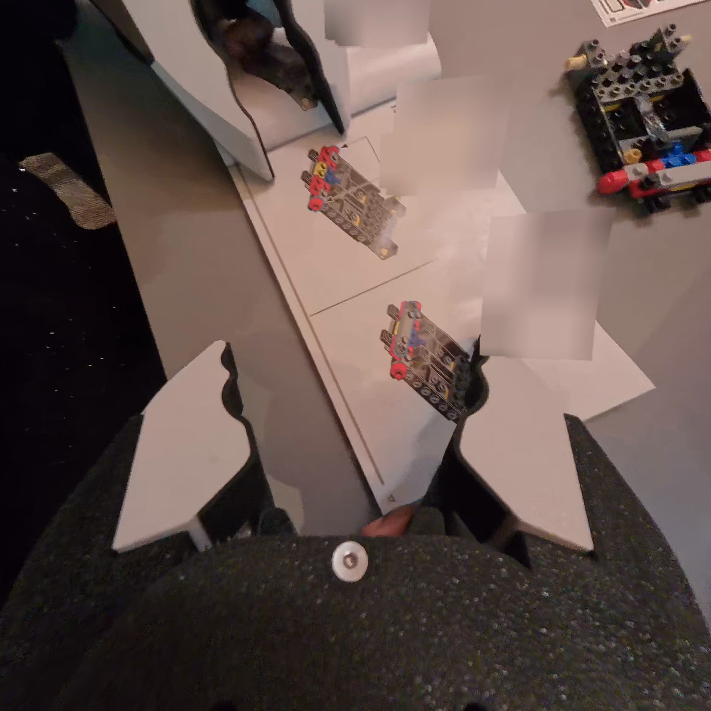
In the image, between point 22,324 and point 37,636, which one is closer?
point 37,636

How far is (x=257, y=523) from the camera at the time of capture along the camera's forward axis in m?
0.12

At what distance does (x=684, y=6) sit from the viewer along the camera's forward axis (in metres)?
0.17

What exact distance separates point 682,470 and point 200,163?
27.6 cm

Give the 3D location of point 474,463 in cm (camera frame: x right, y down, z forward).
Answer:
(2.8, 2.5, 6.9)

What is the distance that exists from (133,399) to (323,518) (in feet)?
0.38

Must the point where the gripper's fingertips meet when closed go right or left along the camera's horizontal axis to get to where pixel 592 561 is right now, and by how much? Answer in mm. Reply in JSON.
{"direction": "right", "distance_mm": 43}

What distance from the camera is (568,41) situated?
17.0 centimetres

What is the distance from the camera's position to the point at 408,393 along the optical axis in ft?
0.45

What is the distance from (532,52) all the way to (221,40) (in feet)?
0.57

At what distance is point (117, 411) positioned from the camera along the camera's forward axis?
15.1 centimetres

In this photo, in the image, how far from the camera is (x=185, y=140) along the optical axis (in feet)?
0.54

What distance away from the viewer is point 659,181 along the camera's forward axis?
13.8cm

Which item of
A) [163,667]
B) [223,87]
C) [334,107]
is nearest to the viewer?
[163,667]

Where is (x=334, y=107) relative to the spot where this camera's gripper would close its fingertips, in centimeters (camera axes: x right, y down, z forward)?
(-0.9, -11.3, 0.4)

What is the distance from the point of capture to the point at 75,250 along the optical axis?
172 mm

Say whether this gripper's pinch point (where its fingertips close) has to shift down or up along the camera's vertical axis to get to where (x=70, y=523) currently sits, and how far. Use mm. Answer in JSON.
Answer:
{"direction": "down", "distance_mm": 43}

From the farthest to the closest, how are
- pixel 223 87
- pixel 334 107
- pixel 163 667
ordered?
pixel 334 107, pixel 223 87, pixel 163 667

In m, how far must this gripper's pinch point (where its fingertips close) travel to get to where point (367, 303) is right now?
0.02

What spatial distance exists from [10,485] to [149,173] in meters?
0.17

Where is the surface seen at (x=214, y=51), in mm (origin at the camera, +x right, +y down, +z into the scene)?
(-57, -123, 120)

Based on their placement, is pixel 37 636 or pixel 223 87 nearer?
pixel 37 636

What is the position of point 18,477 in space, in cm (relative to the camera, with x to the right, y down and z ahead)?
(-15.2, 5.5, 13.5)

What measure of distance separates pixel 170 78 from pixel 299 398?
0.464ft

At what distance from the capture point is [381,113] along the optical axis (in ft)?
0.53

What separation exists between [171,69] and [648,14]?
260mm
